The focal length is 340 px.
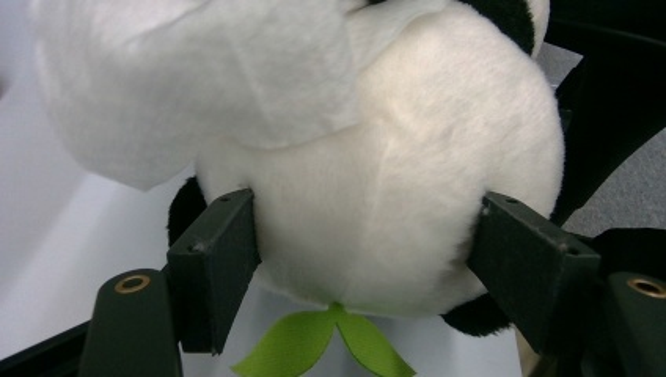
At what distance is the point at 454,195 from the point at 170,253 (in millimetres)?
67

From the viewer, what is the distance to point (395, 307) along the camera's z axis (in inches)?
4.20

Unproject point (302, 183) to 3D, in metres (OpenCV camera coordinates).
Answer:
(-0.009, -0.002, 0.100)

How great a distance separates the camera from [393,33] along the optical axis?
0.098 m

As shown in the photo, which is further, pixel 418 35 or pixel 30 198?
pixel 30 198

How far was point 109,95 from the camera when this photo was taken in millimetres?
104

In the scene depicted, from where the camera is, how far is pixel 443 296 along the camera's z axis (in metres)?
0.096

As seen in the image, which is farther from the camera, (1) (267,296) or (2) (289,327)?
(1) (267,296)

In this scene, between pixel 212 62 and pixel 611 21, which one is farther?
pixel 611 21

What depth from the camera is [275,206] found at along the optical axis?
91 millimetres

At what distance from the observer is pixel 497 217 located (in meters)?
0.080

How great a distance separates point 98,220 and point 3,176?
0.217 feet

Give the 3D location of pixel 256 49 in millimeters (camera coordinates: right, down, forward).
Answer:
(-20, -37, 91)

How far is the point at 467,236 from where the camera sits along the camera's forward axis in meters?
0.088

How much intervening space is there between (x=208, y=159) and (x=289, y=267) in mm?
46

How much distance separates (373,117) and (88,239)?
0.170m

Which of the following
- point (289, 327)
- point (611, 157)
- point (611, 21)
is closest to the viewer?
point (289, 327)

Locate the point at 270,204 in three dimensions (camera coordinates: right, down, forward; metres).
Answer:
(-0.017, 0.004, 0.091)

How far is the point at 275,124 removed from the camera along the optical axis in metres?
0.100

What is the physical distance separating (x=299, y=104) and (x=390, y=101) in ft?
0.084

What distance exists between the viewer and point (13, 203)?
7.34 inches

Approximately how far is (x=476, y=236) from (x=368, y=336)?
3.8 centimetres

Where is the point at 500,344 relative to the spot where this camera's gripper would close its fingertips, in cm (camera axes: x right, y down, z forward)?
(7.1, 6.8, 5.0)

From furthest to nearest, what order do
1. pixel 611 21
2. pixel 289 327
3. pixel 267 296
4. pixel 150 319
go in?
pixel 611 21
pixel 267 296
pixel 289 327
pixel 150 319

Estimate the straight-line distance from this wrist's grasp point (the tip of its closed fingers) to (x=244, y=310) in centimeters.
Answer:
9.0

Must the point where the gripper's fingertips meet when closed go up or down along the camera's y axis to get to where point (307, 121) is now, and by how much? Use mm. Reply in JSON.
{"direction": "up", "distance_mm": 27}

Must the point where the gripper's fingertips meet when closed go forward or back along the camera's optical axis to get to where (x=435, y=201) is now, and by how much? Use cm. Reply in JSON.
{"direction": "back", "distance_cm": 2.0}
